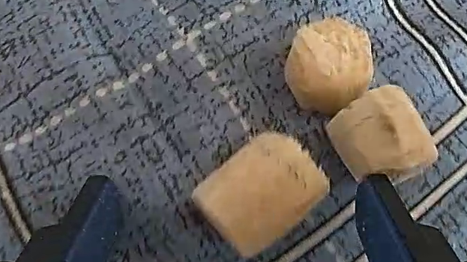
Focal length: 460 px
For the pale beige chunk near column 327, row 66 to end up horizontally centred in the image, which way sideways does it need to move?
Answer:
Left.
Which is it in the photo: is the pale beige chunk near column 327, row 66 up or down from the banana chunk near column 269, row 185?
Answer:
Up.
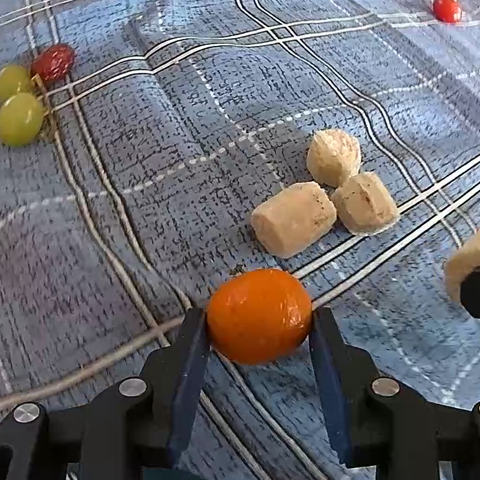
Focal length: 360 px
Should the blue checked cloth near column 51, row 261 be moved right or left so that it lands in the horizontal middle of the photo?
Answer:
Right.
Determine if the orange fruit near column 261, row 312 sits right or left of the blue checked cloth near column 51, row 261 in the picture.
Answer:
Right.
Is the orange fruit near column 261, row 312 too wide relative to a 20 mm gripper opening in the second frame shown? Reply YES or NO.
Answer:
YES.
